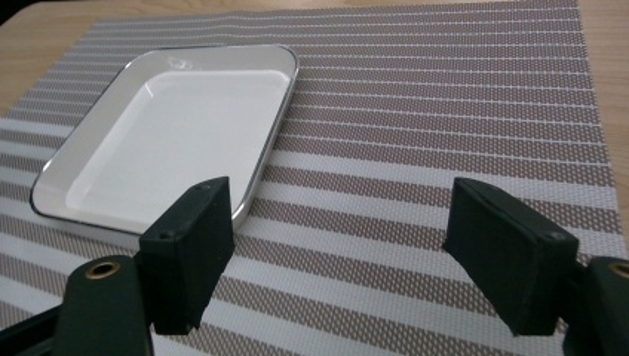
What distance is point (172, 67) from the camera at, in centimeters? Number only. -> 26.8
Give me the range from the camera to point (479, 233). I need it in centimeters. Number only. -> 8.2
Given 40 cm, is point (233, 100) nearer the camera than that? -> yes
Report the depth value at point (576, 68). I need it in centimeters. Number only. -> 18.1
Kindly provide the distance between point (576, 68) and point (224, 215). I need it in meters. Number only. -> 0.209
